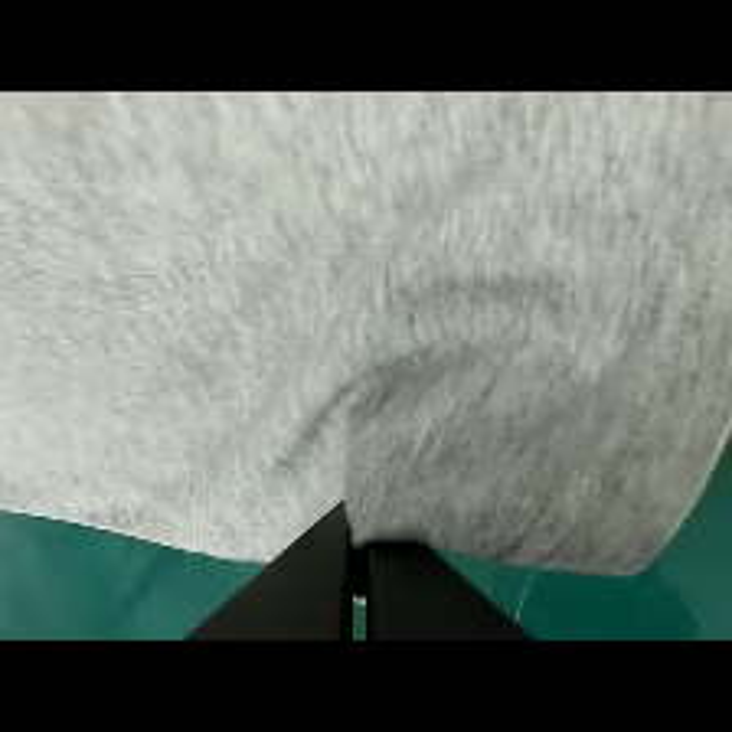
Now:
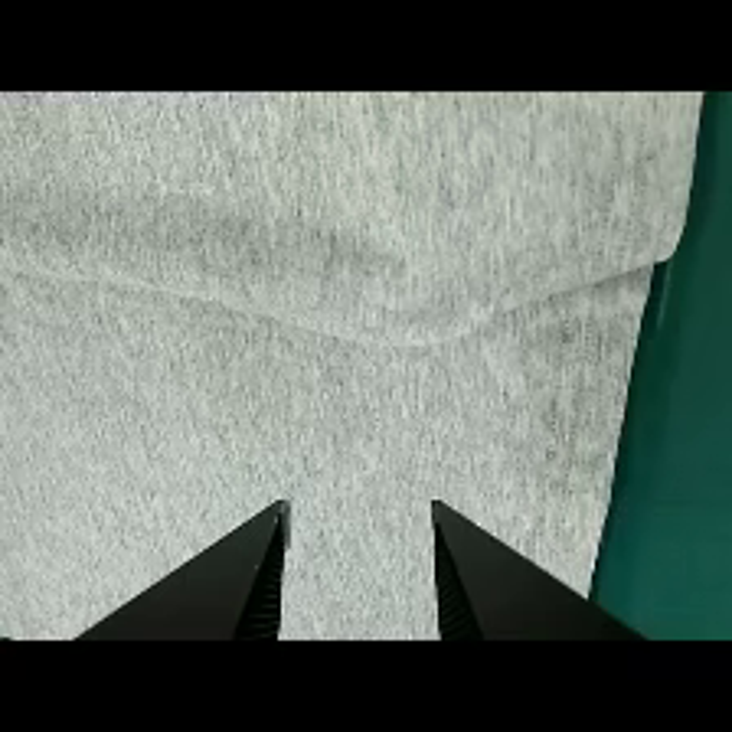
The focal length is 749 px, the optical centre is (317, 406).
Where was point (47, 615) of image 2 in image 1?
out of view
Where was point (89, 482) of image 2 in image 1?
out of view
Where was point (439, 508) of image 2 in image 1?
on the gripper
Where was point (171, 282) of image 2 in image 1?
out of view
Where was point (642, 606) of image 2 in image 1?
out of view
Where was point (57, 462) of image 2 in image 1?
out of view
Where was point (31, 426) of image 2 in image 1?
out of view
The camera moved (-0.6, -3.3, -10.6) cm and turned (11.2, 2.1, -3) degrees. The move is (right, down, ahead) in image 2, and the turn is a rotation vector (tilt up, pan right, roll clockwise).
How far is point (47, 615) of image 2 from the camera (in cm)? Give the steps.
In image 1: out of view, so can't triangulate
Estimated depth ≈ 33.2 cm
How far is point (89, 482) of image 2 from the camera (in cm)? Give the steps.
In image 1: out of view, so can't triangulate
Estimated depth ≈ 29.7 cm
